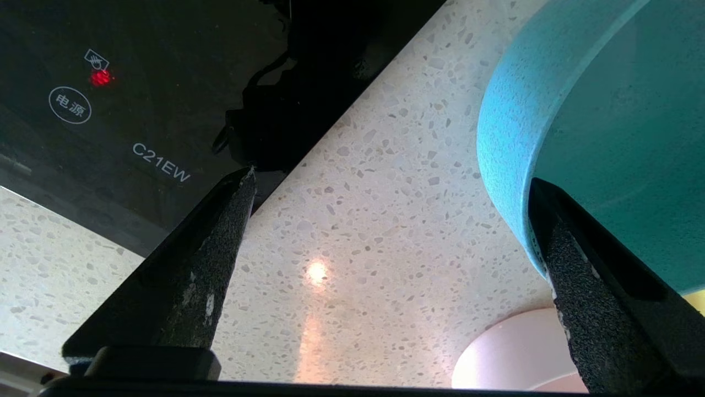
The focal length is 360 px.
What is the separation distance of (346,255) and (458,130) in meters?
0.08

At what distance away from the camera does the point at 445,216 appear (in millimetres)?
171

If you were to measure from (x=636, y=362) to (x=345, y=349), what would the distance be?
6.48 inches

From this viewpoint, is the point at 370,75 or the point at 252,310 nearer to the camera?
the point at 370,75

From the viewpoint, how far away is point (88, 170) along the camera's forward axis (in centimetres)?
12.8

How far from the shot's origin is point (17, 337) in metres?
0.17

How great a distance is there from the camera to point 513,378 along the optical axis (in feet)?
0.56

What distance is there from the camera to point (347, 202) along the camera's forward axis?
159mm

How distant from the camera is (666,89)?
0.14 meters

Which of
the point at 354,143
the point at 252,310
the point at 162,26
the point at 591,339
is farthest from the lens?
the point at 252,310

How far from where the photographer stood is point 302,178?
151 millimetres

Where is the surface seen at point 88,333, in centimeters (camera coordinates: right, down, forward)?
(-4.5, 2.2, 6.1)

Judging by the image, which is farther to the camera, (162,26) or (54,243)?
(54,243)

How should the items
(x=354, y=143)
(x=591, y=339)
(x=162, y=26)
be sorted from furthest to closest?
1. (x=354, y=143)
2. (x=162, y=26)
3. (x=591, y=339)

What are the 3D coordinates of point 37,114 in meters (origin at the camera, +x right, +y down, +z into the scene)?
(-0.104, -0.029, 0.117)

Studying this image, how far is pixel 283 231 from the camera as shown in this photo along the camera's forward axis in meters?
0.16

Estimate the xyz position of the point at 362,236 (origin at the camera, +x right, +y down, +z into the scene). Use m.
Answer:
(0.004, 0.015, 0.170)

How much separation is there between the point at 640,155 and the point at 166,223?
0.647ft

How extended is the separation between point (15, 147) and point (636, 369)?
182 mm

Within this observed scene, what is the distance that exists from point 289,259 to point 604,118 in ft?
0.48

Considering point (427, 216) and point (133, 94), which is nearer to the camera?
point (133, 94)

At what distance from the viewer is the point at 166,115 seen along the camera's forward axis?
0.404 ft

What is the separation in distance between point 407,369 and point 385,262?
3.62 inches
